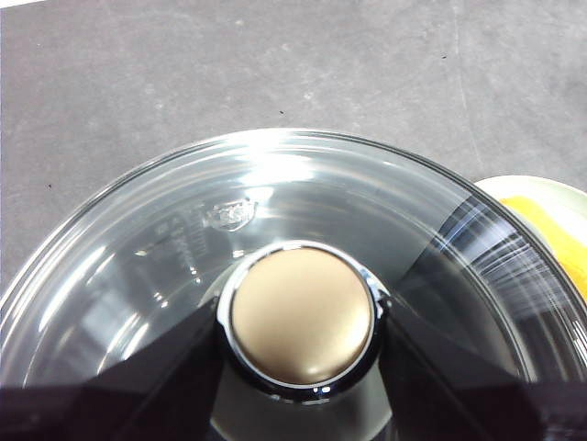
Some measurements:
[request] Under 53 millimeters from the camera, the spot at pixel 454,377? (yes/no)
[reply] no
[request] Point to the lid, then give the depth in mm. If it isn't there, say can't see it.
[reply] 275,249, 117 millimeters
